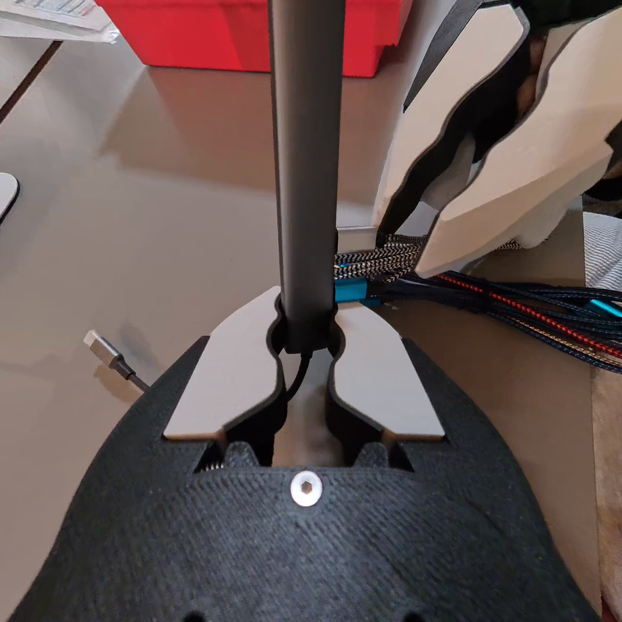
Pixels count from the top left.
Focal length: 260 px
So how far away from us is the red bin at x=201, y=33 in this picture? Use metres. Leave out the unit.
0.244
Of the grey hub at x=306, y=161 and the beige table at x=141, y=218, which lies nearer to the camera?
grey hub
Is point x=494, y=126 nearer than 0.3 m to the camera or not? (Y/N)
Y
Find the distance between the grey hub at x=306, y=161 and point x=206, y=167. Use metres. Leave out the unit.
0.197
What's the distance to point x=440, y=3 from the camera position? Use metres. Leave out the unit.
0.257
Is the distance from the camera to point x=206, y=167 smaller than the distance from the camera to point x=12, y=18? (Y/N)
Y
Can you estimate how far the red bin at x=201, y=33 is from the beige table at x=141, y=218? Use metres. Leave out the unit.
0.185
